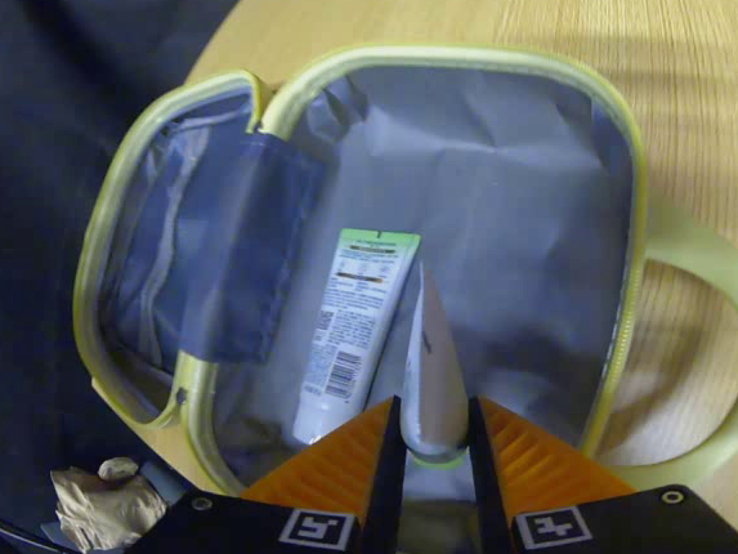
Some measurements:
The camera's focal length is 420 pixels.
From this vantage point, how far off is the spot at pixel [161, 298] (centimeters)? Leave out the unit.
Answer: 32.6
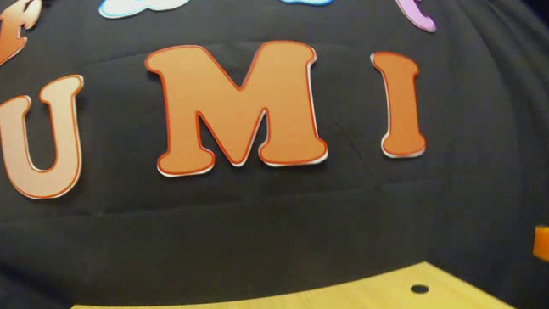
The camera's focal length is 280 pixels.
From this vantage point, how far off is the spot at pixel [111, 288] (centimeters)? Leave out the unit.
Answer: 46.5
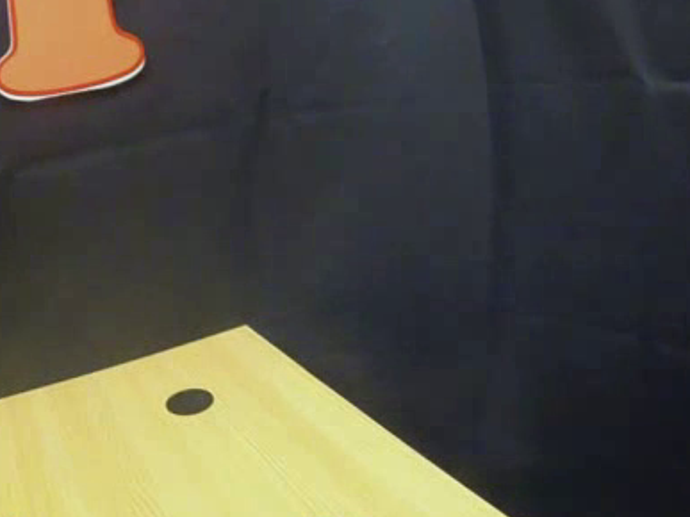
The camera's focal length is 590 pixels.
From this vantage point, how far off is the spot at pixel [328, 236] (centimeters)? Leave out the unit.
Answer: 78.8
